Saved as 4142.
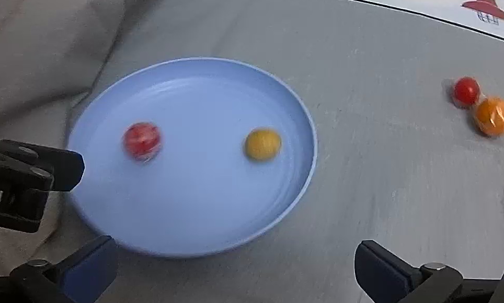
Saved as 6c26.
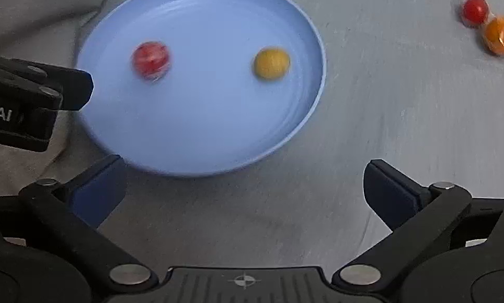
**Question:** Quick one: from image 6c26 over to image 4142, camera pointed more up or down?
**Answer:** up

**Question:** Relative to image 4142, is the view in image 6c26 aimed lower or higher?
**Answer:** lower

